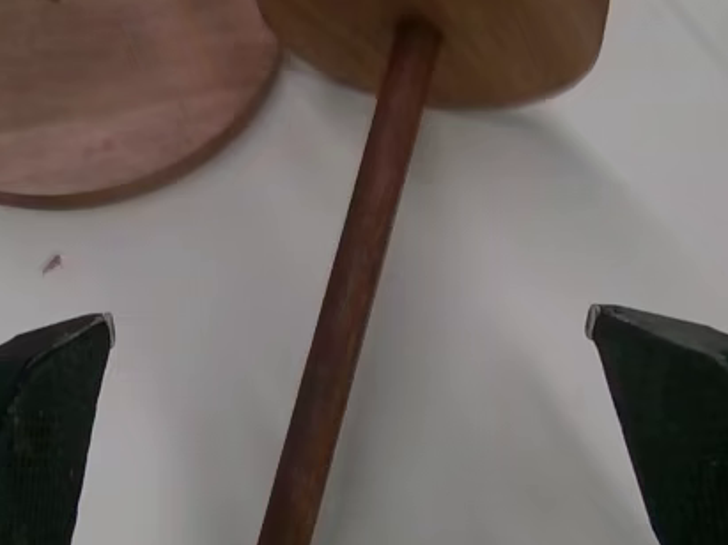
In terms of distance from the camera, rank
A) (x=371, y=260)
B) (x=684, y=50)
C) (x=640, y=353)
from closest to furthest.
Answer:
(x=640, y=353) < (x=371, y=260) < (x=684, y=50)

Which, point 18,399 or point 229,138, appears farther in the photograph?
point 229,138

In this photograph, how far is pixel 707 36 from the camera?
258 millimetres

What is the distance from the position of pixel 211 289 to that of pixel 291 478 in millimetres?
69

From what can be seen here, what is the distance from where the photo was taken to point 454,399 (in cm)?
18.7

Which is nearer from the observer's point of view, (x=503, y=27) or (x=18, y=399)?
(x=18, y=399)

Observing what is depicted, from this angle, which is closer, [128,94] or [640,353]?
[640,353]

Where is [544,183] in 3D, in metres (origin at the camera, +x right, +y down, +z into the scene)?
(0.055, -0.028, 0.223)

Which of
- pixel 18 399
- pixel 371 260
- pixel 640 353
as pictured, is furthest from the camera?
pixel 371 260

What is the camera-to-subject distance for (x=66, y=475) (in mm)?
80

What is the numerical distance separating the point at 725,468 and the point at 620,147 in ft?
0.573

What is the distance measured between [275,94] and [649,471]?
167mm

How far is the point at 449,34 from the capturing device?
0.602 feet

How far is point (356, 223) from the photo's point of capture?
17.1 cm

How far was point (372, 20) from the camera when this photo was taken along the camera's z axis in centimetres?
18.4

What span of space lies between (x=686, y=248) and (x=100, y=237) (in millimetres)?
178

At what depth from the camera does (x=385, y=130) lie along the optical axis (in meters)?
0.177

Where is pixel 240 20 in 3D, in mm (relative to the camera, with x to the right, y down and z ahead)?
(-39, -79, 216)

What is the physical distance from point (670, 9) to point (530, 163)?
9.0cm

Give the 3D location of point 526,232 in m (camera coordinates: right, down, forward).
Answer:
(0.048, -0.012, 0.215)

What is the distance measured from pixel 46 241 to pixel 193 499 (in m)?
0.087

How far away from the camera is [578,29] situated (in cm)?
17.3

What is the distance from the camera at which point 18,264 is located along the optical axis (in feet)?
0.636
